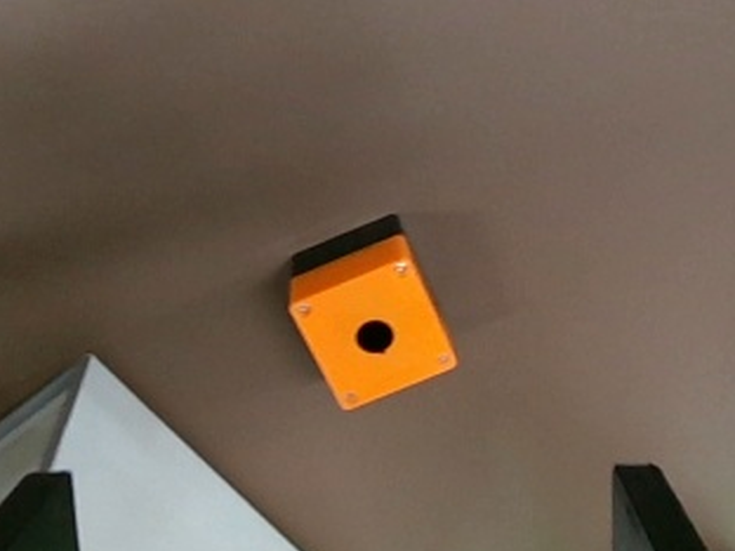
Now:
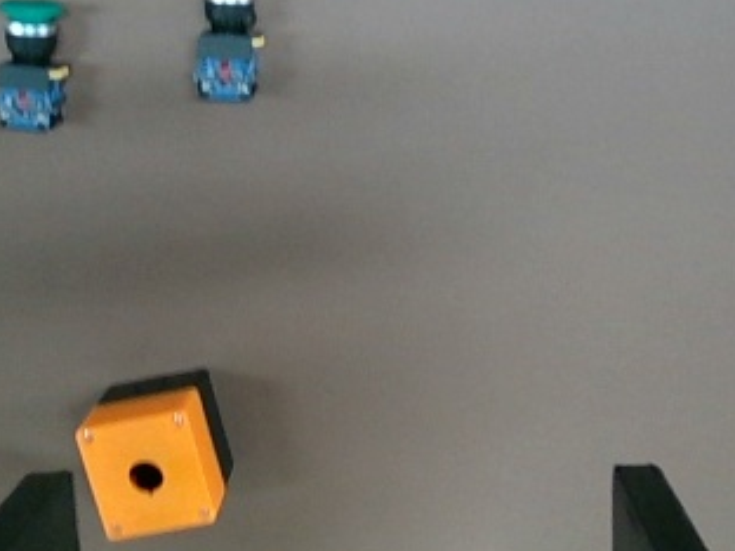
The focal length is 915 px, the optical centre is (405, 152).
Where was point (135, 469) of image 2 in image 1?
[362, 331]
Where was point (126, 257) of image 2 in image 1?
[290, 109]
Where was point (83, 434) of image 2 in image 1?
[299, 307]
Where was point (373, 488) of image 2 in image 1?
[593, 302]
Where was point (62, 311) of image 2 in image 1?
[229, 184]
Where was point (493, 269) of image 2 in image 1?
[697, 39]
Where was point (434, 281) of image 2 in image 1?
[634, 65]
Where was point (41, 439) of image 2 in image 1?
[230, 326]
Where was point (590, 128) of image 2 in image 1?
out of view
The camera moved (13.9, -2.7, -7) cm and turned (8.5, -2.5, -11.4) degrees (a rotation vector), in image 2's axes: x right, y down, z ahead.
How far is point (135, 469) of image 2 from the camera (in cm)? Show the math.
In image 1: (362, 331)
Lens distortion: small
Corrected for the turn = (362, 331) rotated by (-8.5, 2.5, 11.4) degrees = (351, 467)
Shift in x = 351 - 135 = 216 px
Pixels from centre = 351 - 405 = -54 px
Depth = (focal length * move right - pixels from centre * move ahead) / shift = (915 * 13.9 - (-54) * (-7)) / 216 = (12718.5 - 378) / 216 = 12340.5 / 216 = 57.1 cm
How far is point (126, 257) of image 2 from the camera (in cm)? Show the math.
In image 1: (290, 109)
Lens distortion: small
Corrected for the turn = (290, 109) rotated by (-8.5, 2.5, 11.4) degrees = (327, 226)
Shift in x = 327 - 126 = 201 px
Pixels from centre = 327 - 405 = -78 px
Depth = (focal length * move right - pixels from centre * move ahead) / shift = (915 * 13.9 - (-78) * (-7)) / 201 = (12718.5 - 546) / 201 = 12172.5 / 201 = 60.6 cm
